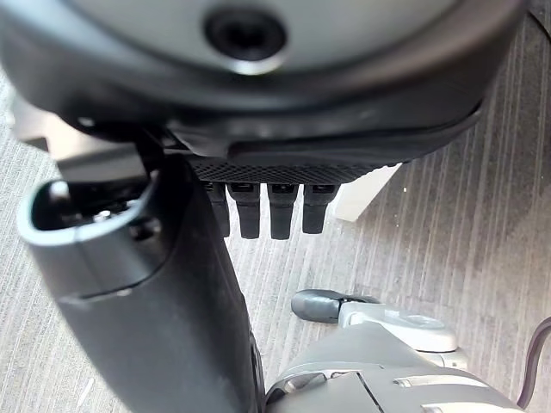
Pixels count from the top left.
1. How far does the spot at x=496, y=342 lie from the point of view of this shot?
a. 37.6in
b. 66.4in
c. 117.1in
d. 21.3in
d. 21.3in
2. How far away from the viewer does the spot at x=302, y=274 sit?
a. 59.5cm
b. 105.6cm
a. 59.5cm
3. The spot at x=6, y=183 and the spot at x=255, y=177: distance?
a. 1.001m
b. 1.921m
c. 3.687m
a. 1.001m
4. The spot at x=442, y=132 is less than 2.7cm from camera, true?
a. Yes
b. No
b. No
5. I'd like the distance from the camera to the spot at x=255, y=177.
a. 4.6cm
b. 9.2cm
b. 9.2cm
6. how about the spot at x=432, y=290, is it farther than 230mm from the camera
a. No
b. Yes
b. Yes
